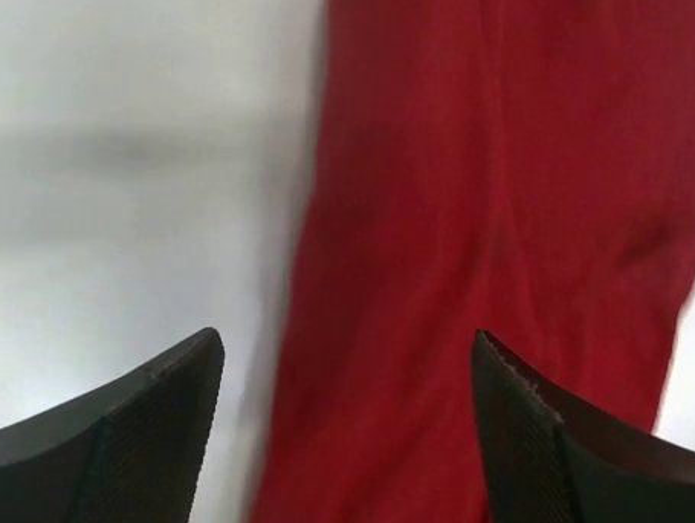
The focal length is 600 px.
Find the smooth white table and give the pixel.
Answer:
(77, 86)

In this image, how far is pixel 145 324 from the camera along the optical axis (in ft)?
0.600

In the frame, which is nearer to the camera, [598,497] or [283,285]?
[598,497]

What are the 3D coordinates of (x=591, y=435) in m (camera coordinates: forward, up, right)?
(0.082, -0.024, 0.034)

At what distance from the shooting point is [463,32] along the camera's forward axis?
20.3 cm

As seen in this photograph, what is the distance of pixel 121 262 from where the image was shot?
175 mm

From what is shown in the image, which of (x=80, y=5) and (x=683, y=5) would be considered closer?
(x=80, y=5)

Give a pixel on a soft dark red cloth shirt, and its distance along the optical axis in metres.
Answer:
(520, 207), 0.238 metres

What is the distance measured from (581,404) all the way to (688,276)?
0.810 ft

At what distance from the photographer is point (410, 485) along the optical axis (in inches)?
9.55

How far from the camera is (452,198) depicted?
215mm

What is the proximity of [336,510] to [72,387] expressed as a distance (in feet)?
0.355

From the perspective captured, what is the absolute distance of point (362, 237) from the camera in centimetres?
20.4

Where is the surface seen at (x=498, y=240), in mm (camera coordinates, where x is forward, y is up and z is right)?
(231, 8, 59)

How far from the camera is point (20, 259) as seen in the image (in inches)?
6.40

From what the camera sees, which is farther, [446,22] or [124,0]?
[446,22]

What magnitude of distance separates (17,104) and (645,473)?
0.160 m

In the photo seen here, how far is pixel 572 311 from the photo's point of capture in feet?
0.885

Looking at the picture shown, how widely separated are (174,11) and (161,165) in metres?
0.042
